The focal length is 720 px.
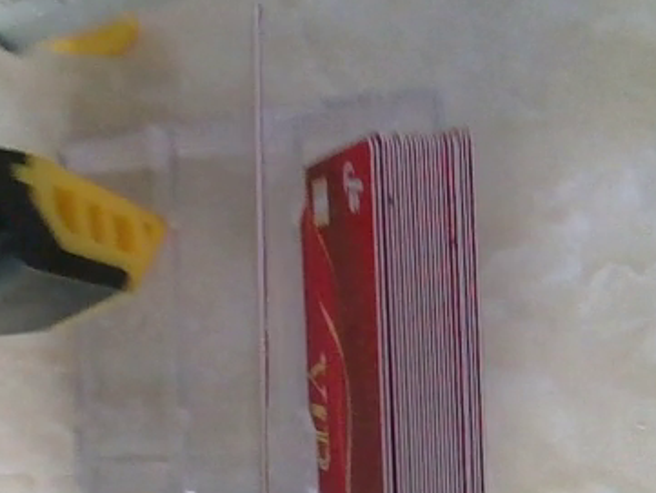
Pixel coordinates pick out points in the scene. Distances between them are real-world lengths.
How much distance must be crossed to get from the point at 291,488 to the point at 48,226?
0.126 m

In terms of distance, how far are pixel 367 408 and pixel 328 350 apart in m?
0.023

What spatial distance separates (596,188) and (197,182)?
125mm

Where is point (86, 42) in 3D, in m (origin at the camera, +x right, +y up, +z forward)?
(-0.075, 0.063, 0.222)

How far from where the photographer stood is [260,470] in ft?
0.730

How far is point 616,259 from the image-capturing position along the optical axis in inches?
8.95

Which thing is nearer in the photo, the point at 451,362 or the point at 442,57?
the point at 451,362

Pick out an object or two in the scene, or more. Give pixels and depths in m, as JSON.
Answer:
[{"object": "credit cards", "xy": [404, 337], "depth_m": 0.149}]

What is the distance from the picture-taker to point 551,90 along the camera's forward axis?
0.231m

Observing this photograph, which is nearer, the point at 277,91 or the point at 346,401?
the point at 346,401

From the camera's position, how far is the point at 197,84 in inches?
9.33

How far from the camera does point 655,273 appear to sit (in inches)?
8.92

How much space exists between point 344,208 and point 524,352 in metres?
0.095

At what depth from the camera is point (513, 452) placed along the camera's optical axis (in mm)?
225

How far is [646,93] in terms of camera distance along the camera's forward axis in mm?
230

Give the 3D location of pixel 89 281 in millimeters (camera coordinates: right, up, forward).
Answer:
(-52, -7, 153)

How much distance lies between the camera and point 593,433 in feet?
0.737
